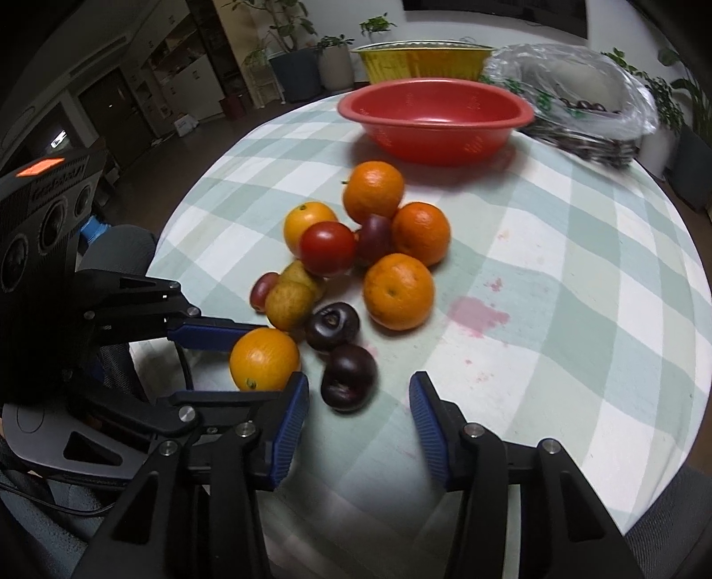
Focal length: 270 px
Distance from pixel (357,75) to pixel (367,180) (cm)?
~259.6 centimeters.
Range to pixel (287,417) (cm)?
~8.5 centimeters.
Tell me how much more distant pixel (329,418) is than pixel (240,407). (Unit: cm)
~2.4 centimeters.
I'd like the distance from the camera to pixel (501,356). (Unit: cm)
~12.5 centimeters.
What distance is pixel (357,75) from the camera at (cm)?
~177.8 centimeters.
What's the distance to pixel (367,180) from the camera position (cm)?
~13.8 centimeters.
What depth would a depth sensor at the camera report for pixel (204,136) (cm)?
~222.7 centimeters.
